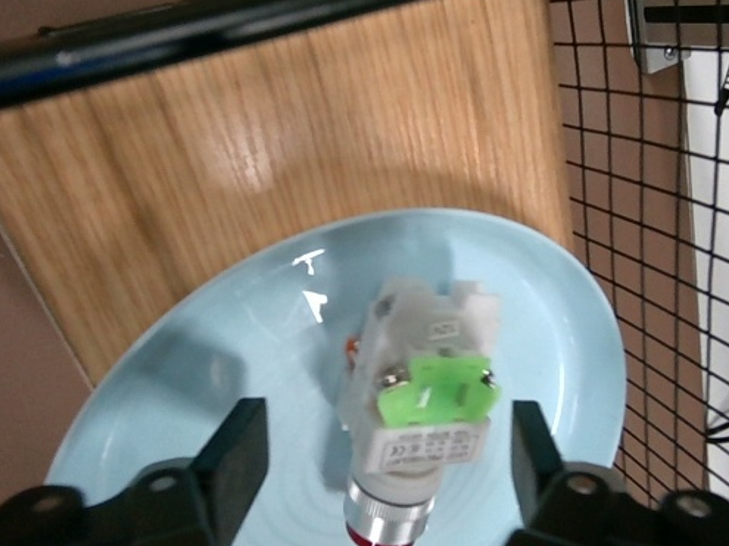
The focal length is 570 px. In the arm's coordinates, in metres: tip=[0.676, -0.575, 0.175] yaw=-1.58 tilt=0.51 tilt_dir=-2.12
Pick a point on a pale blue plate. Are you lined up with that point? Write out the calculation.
Pale blue plate: pixel (248, 336)
Spot straight below the gripper: (388, 444)
Error right in the picture ≈ -0.032 m
Error up in the picture ≈ 0.036 m
Picture right, in the arm's axes = (cos(yaw), sin(yaw)) = (cos(-1.58), sin(-1.58)) = (-0.009, -1.000)
Picture up, in the arm's axes = (-sin(yaw), cos(yaw)) = (1.000, -0.009)
Move = error right * picture right + error up * picture up = -0.032 * (-0.009, -1.000) + 0.036 * (1.000, -0.009) = (0.036, 0.032) m
Goal = tip + move = (0.676, -0.575) + (0.036, 0.032) = (0.712, -0.543) m
Distance to move = sqrt(0.036^2 + 0.032^2) = 0.048 m
Lined up (within 0.02 m)? 0.048 >= 0.02, so no
